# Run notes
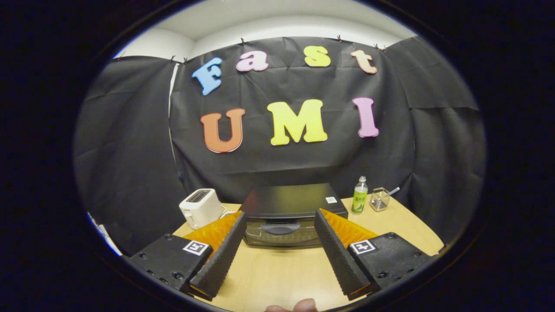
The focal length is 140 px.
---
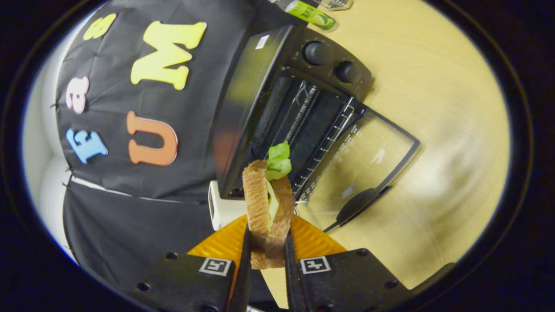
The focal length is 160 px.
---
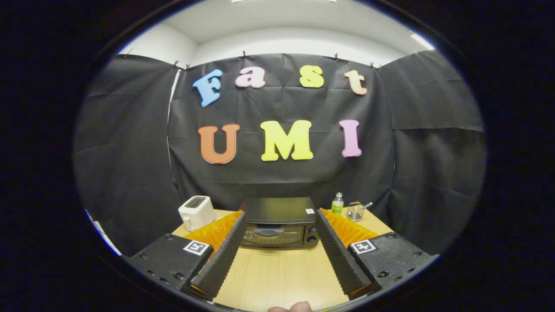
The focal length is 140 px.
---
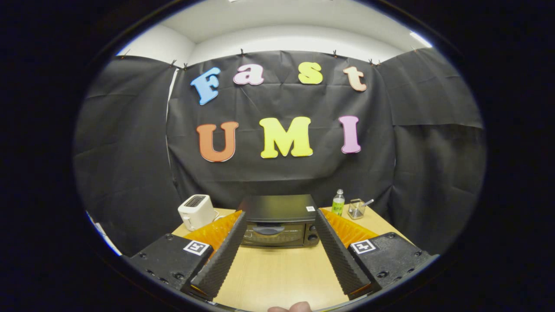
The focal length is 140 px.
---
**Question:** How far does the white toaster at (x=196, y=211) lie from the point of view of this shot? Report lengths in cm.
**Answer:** Approx. 49.5 centimetres.

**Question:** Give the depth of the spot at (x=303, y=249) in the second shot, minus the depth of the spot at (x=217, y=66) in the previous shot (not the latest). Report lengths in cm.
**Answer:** -75.5 centimetres.

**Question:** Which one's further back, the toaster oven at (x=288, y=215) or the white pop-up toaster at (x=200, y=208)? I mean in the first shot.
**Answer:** The white pop-up toaster.

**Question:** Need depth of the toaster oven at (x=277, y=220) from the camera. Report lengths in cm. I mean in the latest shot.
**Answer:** Approx. 42.2 centimetres.

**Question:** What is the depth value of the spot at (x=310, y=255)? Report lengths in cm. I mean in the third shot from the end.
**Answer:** Approx. 7.6 centimetres.

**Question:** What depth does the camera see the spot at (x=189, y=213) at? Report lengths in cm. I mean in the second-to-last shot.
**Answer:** Approx. 47.5 centimetres.

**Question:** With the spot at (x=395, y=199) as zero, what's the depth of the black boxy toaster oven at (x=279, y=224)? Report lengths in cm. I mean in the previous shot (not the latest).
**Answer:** Approx. -37.4 centimetres.

